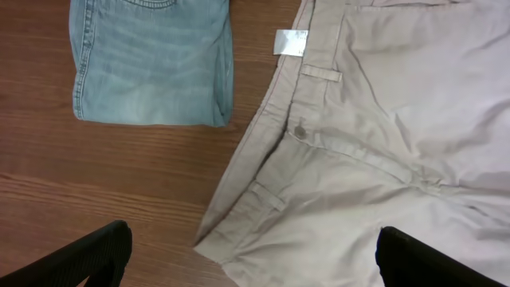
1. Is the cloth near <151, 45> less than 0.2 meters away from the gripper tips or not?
no
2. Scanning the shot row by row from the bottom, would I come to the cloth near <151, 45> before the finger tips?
no
